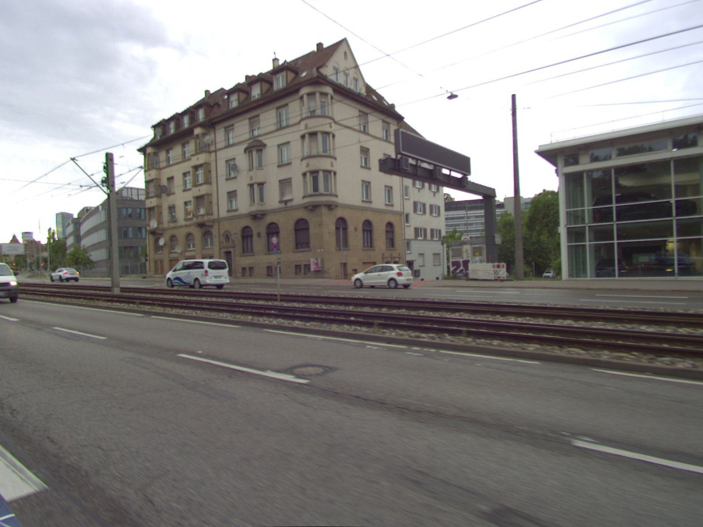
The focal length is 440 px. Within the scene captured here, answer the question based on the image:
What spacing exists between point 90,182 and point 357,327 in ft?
64.4

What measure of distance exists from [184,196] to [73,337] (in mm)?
41365

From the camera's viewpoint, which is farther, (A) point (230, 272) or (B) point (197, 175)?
(B) point (197, 175)

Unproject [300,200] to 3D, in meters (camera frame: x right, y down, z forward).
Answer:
(-4.50, -5.38, 37.85)

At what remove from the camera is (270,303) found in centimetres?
1665

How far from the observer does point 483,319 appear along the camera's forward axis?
36.1 ft

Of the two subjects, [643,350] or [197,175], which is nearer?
[643,350]

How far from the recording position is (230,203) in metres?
44.1

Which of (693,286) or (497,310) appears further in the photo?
(693,286)

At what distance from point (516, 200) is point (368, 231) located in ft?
55.1

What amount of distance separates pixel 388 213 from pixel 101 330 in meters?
36.3

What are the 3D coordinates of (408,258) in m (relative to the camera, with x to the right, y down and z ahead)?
(6.17, -0.49, 48.28)

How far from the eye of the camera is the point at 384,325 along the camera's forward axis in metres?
9.68

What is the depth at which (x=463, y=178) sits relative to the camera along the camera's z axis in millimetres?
23933

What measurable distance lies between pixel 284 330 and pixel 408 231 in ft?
129

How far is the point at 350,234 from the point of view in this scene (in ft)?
130

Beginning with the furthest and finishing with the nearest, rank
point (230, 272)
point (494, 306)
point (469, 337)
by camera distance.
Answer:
point (230, 272)
point (494, 306)
point (469, 337)

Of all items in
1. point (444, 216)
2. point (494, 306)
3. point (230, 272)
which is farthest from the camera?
point (444, 216)

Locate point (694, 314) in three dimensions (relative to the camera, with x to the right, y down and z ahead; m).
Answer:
(8.03, 1.16, 10.97)

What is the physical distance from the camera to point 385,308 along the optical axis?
46.8 ft

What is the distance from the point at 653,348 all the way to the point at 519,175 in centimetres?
2216

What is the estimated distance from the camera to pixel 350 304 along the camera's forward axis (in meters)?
15.1

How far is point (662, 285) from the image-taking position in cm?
2166
